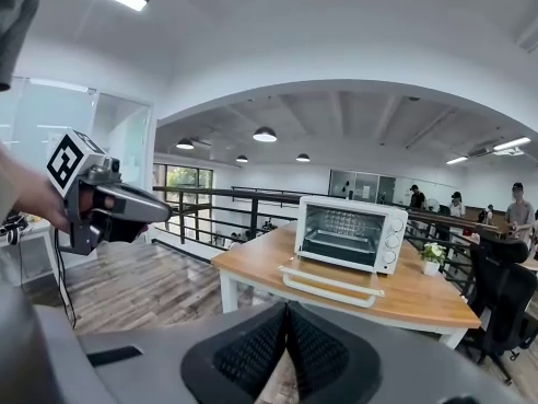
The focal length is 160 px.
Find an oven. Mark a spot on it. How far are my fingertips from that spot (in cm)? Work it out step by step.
Where the fingertips would meet: at (281, 299), depth ≈ 10.7 cm
Oven: at (358, 234), depth ≈ 85.1 cm
Forward = object depth - fingertip depth = 85.1 - 10.7 = 74.4 cm
Right of the fingertips ≈ 36.4 cm
Down from the fingertips ≈ 2.0 cm
Total distance = sqrt(forward^2 + right^2 + down^2) = sqrt(74.4^2 + 36.4^2 + 2.0^2) = 82.9 cm
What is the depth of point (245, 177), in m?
5.93
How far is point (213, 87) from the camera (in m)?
1.72
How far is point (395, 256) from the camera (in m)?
0.57
